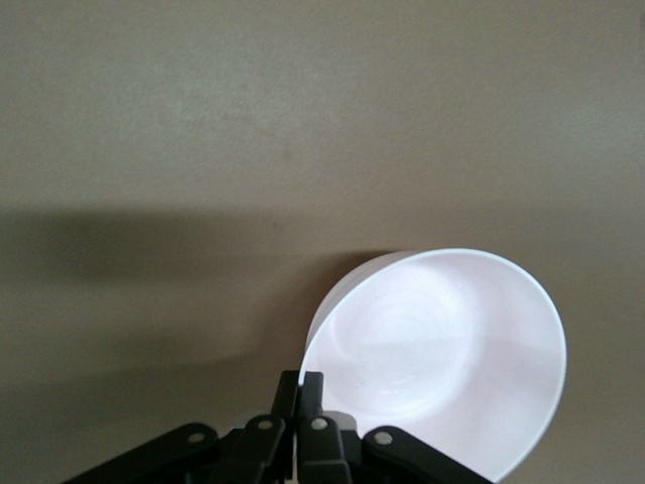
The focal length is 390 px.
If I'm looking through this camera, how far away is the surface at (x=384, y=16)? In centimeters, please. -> Looks like 17.6 cm.
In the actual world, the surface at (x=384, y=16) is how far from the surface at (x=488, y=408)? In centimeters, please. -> approx 19.1 cm
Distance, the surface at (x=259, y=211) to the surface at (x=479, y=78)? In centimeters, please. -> Close to 13.1 cm.
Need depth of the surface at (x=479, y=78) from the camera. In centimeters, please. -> Approximately 19.8 cm.
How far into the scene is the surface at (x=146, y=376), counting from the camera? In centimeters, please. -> Roughly 17.6 cm from the viewpoint.
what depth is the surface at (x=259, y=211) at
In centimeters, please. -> 17.7 cm or so.
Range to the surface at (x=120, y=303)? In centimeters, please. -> That's 16.6 cm.
